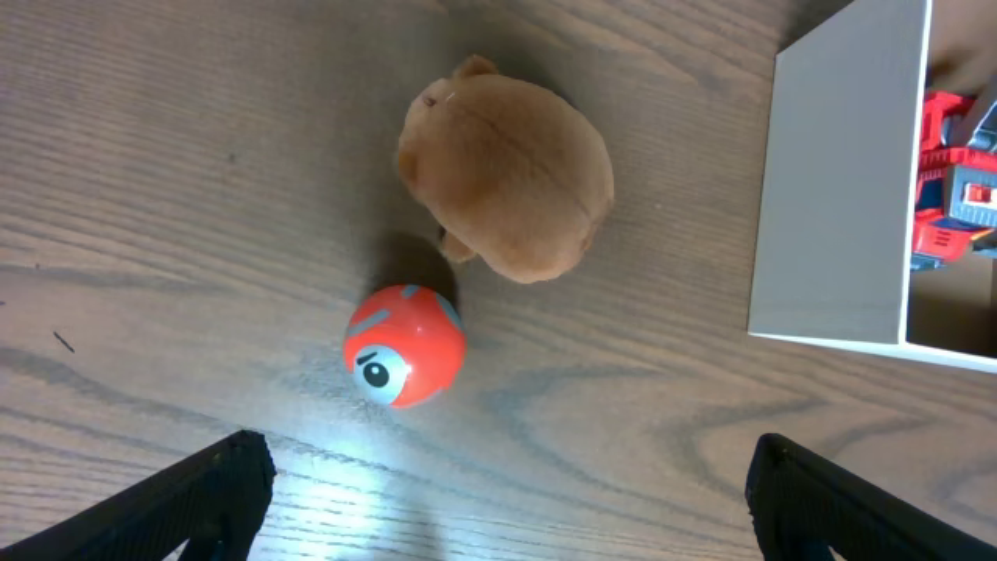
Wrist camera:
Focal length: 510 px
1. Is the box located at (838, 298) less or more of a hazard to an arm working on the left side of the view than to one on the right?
Less
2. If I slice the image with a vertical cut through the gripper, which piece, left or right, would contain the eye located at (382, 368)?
Left
